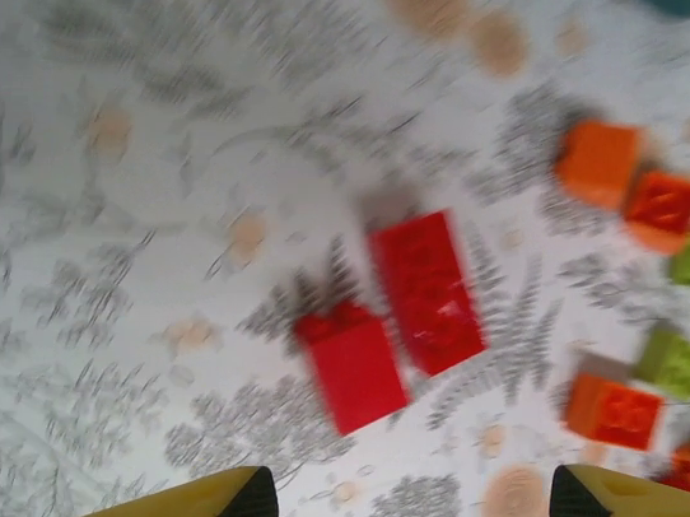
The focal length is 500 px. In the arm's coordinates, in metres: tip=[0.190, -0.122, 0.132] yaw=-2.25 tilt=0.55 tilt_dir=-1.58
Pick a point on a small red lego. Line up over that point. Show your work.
Small red lego: at (346, 343)
Spot straight below the gripper: (282, 358)
Gap right in the image: about 0.018 m
Gap up in the image: about 0.009 m
Image right, in the arm's axes = (cos(yaw), sin(yaw)) = (cos(-2.25), sin(-2.25)) = (-0.628, -0.778)
Image up, in the arm's axes = (-sin(yaw), cos(yaw)) = (0.778, -0.628)
Move = gap right * image right + gap up * image up = 0.018 * (-0.628, -0.778) + 0.009 * (0.778, -0.628) = (-0.004, -0.020) m
New position = tip + move = (0.190, -0.122) + (-0.004, -0.020) = (0.186, -0.142) m
Distance to move = sqrt((-0.004)^2 + (-0.020)^2) = 0.02040 m
Already lined up (within 0.02 m)? 0.02040 >= 0.02, so no
